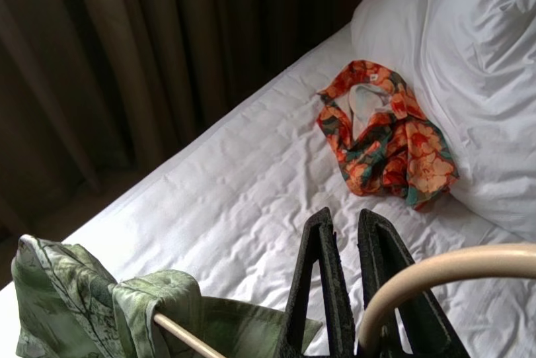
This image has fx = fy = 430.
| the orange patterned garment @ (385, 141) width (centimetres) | 22.3 |
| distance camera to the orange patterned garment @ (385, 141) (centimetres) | 92.8 |
